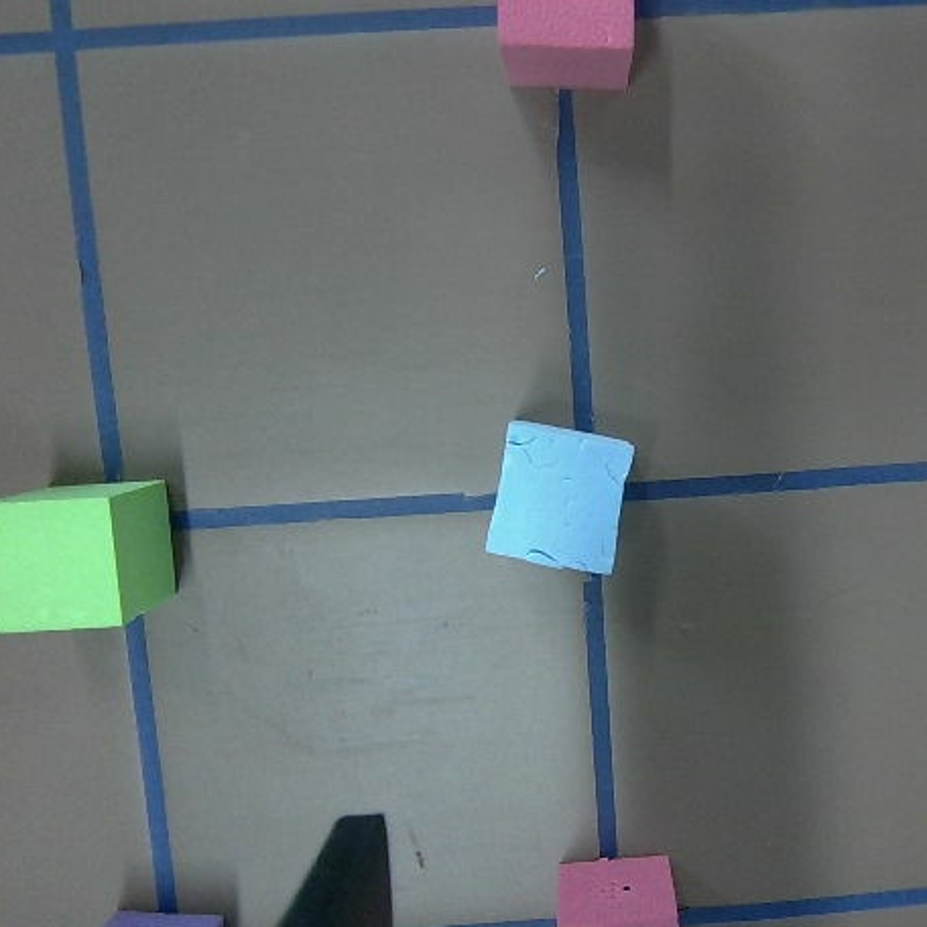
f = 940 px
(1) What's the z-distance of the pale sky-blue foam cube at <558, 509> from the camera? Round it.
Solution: ~43 cm
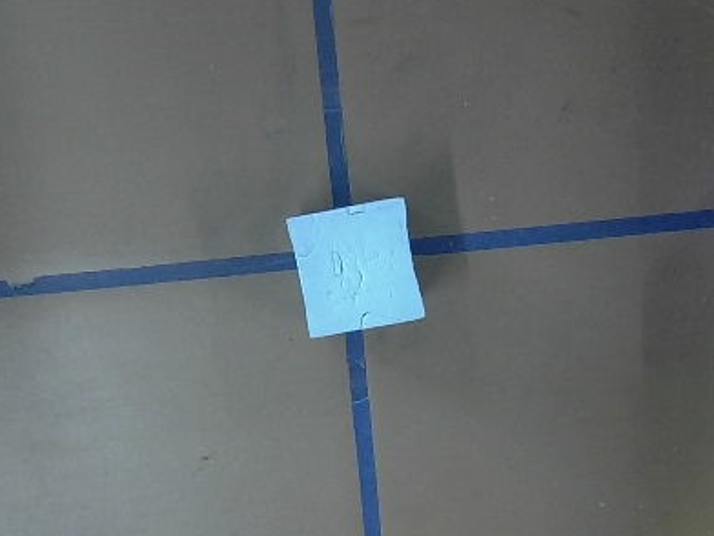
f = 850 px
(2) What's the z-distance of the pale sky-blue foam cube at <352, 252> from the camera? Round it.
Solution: ~41 cm
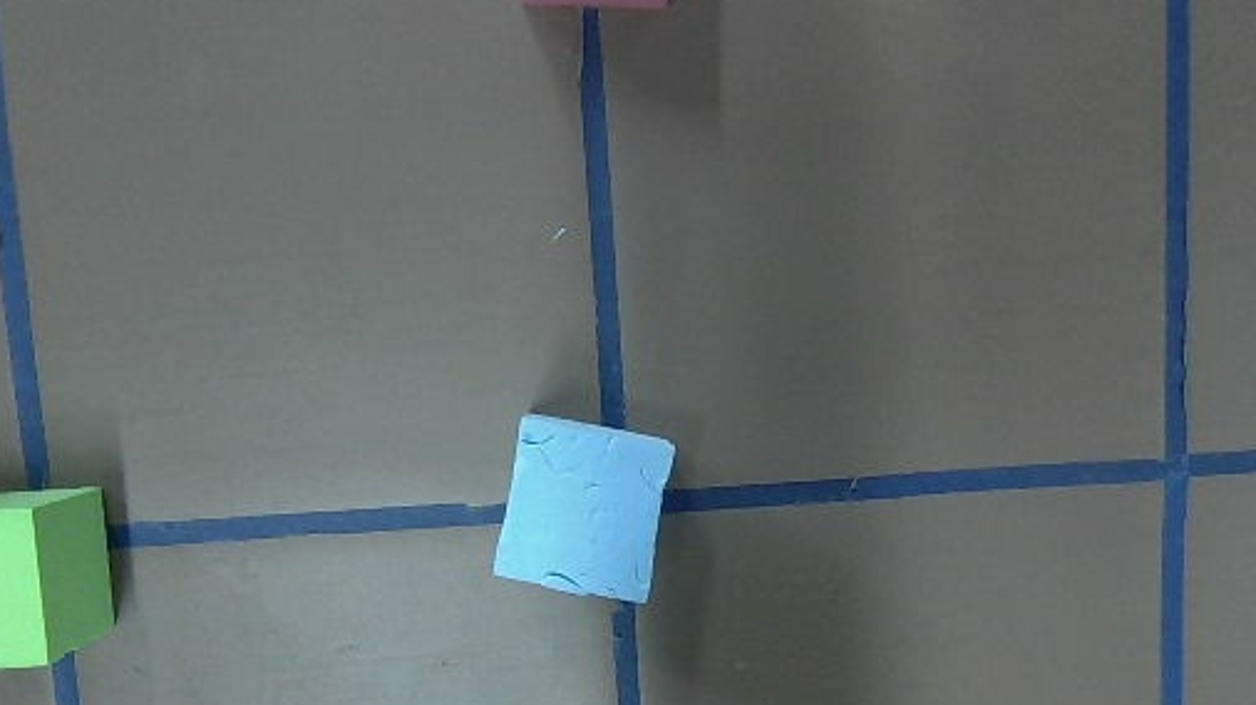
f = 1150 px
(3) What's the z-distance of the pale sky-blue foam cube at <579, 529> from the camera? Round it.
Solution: ~43 cm
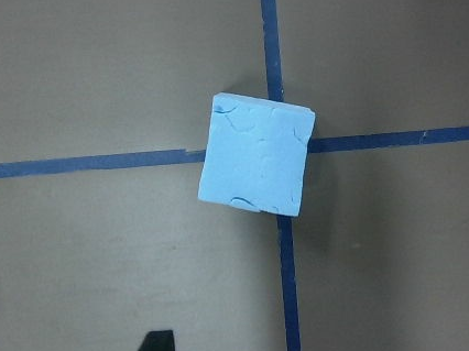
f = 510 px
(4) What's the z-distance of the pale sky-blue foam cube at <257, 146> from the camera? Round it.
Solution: ~29 cm
